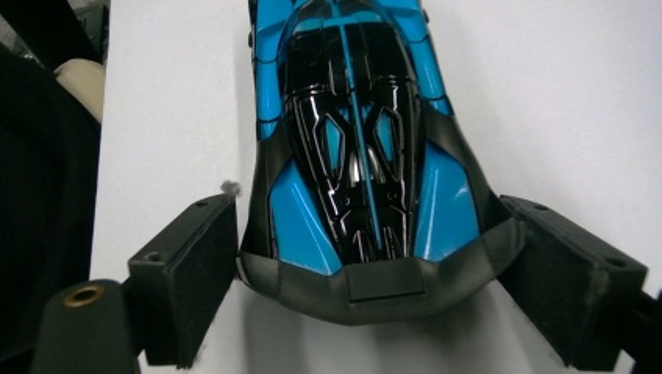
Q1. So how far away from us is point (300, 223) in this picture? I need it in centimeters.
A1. 8.1 centimetres

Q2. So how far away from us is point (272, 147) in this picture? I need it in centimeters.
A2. 8.9 centimetres

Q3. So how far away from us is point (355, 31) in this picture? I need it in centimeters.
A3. 9.6 centimetres

